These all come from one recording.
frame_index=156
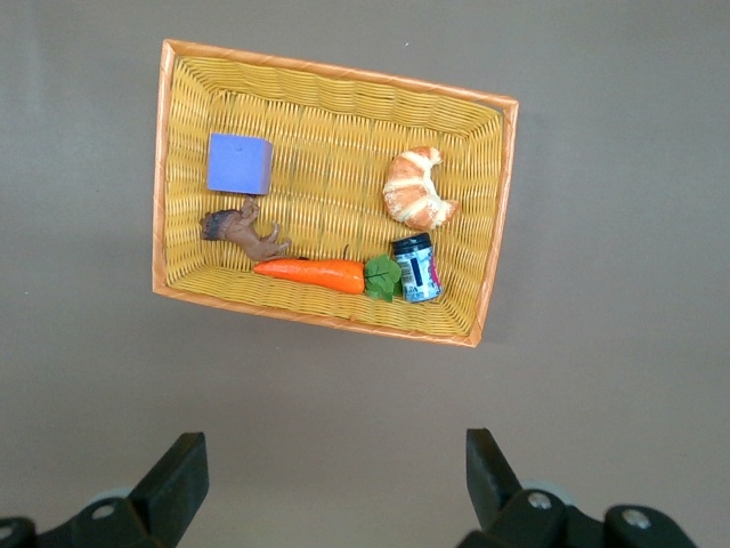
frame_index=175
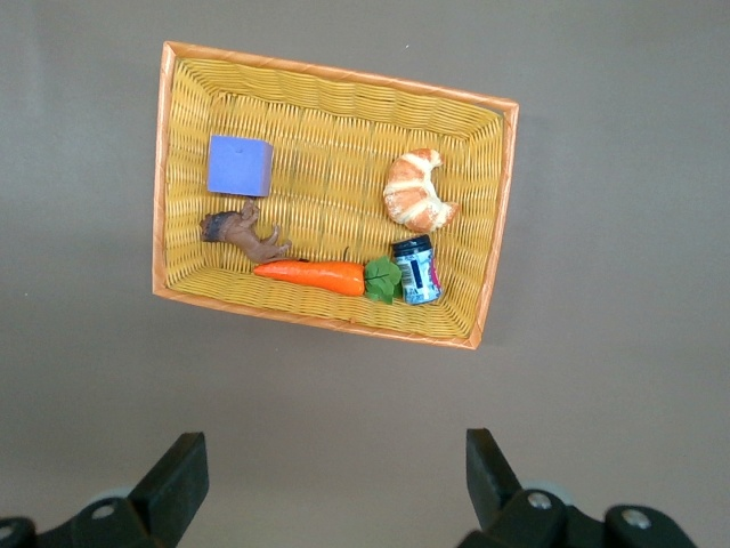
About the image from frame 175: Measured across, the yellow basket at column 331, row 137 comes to 39.9 centimetres.
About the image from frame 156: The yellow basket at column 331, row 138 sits 55.1 centimetres from the camera.
